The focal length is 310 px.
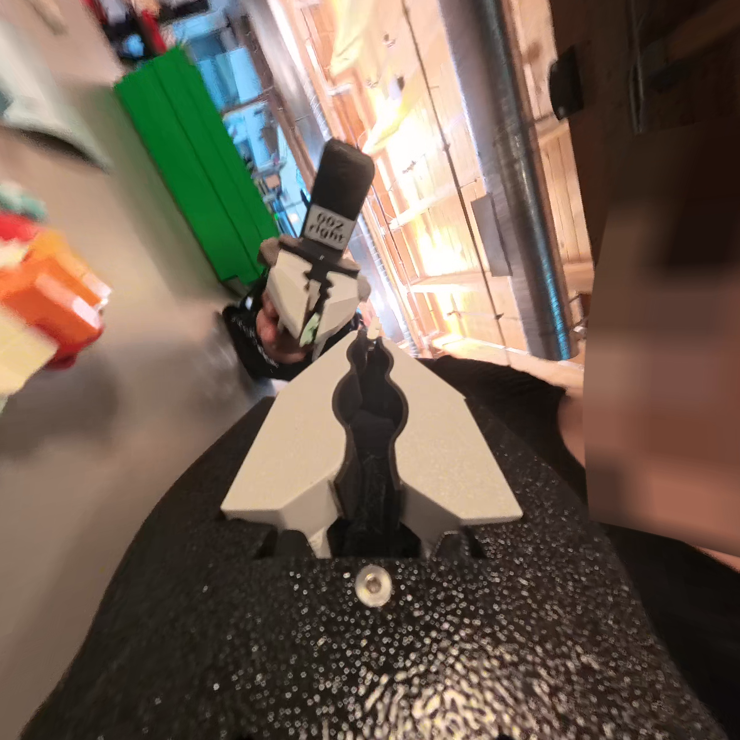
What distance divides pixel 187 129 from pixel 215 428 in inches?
16.52

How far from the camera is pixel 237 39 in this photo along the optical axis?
4.95 metres

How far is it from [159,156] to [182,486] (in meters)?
0.50

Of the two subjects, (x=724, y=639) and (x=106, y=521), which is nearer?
(x=106, y=521)

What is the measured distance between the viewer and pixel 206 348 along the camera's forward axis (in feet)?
0.80

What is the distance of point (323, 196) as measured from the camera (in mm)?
259

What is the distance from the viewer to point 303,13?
476.5 centimetres

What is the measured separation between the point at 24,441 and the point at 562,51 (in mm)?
2809

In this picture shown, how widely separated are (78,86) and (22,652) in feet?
1.31

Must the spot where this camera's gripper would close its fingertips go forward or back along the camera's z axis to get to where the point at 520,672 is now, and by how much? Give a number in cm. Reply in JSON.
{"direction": "back", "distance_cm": 11.1}

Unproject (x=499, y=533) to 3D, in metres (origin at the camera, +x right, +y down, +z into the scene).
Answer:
(0.025, 0.032, 0.061)

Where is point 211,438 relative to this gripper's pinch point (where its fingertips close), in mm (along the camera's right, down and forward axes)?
(-91, 55, 26)

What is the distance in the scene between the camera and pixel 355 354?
0.395ft

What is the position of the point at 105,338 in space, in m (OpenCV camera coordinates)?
(-0.114, -0.014, 0.134)

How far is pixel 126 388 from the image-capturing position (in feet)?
0.43

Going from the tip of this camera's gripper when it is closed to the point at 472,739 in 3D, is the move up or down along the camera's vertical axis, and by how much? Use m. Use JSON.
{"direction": "down", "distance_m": 0.059}

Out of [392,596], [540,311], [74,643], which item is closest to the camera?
[392,596]

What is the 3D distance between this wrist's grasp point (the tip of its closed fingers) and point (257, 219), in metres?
0.35

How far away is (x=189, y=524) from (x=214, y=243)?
44.1cm

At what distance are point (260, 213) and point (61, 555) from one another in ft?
1.40

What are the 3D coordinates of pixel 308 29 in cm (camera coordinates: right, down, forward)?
(-95.1, -529.4, 483.2)

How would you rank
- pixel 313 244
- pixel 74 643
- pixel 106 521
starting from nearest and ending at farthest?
pixel 74 643 < pixel 106 521 < pixel 313 244

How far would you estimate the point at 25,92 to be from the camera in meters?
0.15

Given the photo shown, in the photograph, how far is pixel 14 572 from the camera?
66 mm

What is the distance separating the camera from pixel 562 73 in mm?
1754

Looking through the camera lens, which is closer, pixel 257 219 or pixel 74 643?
pixel 74 643

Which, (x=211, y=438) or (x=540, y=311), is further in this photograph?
(x=540, y=311)
